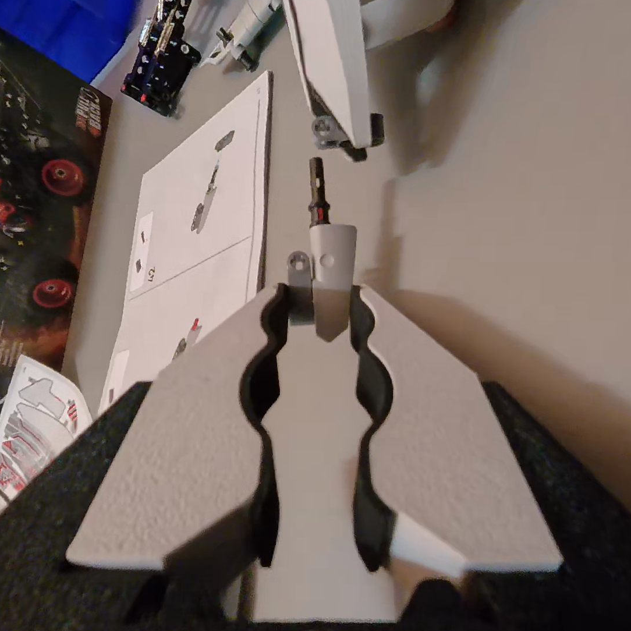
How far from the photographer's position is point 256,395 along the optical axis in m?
0.100

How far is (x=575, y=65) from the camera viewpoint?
0.141 m

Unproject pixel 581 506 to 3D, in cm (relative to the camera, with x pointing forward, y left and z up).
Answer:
(7.0, -4.1, -2.9)

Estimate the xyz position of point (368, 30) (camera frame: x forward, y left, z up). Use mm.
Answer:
(169, -19, 98)

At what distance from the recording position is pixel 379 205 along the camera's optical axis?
17.7 centimetres

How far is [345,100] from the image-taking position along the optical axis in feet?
0.461

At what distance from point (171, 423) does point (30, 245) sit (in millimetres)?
322

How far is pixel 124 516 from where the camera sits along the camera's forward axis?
0.222ft

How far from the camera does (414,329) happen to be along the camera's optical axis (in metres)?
0.111

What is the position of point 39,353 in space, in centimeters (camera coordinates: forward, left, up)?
(32.9, 19.4, -2.8)

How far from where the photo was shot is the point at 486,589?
0.194 feet

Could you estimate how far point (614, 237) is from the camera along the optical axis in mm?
119

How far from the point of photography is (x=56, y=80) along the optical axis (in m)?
0.392
